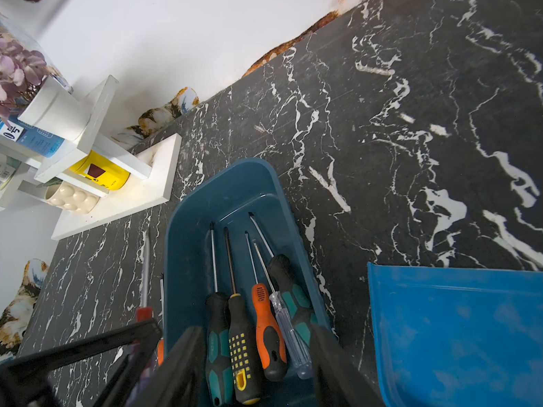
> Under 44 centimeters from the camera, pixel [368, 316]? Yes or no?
Yes
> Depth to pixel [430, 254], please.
Around 21.5 centimeters
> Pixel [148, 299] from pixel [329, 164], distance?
Around 34.3 centimeters
